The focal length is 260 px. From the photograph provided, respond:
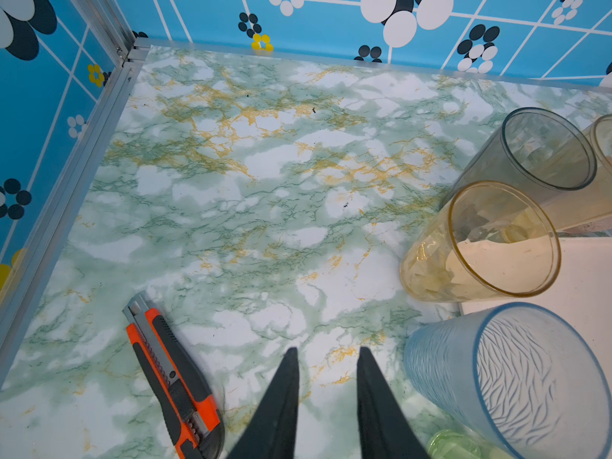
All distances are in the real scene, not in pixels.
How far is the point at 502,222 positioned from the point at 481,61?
40.1cm

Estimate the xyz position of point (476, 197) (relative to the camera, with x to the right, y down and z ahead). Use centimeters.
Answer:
(14.1, -2.4, 20.0)

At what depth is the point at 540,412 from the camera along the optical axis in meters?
0.17

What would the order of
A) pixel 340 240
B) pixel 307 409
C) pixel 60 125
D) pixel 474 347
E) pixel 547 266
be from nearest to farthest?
pixel 474 347, pixel 547 266, pixel 307 409, pixel 340 240, pixel 60 125

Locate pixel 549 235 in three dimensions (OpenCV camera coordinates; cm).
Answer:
(18.1, 0.5, 17.7)

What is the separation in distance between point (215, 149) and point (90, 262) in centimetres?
18.5

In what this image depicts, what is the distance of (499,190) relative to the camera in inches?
7.49

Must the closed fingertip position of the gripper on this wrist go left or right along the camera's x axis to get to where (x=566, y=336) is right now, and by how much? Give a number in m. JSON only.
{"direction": "right", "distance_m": 0.160}

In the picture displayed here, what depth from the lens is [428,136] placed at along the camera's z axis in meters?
0.38

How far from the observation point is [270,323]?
0.29 metres

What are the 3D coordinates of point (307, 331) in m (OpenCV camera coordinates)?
(0.004, 0.102, 0.284)

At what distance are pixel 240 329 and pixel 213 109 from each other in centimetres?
29.1

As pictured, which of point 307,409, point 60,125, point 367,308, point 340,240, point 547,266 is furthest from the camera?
point 60,125

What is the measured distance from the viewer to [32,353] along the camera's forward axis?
277 millimetres

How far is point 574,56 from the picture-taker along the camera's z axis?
414 millimetres

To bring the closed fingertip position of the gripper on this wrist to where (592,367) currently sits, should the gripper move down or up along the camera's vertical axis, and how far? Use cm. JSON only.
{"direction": "down", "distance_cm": 3.4}

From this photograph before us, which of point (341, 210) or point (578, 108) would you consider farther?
point (578, 108)

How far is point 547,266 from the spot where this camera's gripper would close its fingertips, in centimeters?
18.4

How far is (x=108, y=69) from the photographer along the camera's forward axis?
456 mm

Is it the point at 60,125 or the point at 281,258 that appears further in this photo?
the point at 60,125

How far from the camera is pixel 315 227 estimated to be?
0.32 meters

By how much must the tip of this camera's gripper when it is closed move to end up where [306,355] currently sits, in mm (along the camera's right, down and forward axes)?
(-4, 77, 180)

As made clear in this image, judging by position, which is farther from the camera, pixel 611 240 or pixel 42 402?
pixel 611 240

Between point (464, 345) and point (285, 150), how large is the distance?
29.7cm

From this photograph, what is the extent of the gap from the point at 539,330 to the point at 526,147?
16.8 centimetres

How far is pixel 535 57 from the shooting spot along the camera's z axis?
0.42 m

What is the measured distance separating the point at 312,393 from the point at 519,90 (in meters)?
0.56
